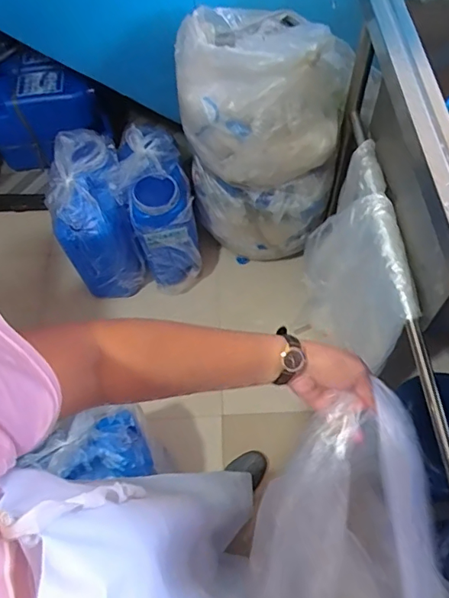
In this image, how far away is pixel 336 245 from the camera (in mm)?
1195

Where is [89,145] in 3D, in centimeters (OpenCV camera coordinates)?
(-39.2, -44.7, 140.2)

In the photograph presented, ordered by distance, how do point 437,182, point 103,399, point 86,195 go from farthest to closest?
point 86,195 > point 437,182 > point 103,399

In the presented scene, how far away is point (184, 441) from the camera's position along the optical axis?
1.477 metres

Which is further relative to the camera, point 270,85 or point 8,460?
point 270,85

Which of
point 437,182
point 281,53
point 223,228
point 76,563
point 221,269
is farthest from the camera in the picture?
point 221,269

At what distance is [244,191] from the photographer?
1283mm

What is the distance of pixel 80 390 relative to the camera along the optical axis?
44.1 cm

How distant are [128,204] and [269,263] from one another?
521 mm

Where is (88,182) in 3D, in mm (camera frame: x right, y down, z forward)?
(-390, -336, 1386)

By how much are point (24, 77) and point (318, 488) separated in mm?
1917

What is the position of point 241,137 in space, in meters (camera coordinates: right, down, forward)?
(0.040, -0.382, 1.139)

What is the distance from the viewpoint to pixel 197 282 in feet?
5.568

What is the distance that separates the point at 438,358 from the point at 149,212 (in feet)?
3.212

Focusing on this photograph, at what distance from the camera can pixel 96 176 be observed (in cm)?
139.7

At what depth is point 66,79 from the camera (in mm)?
1746

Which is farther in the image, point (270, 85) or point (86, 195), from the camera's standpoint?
point (86, 195)

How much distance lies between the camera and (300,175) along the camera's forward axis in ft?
4.041

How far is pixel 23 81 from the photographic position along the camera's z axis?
1856mm

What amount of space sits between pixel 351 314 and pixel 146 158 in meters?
0.713

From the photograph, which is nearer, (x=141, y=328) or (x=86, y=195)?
(x=141, y=328)

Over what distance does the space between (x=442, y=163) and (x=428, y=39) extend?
49.5 cm

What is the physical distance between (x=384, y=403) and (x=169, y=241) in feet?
3.346
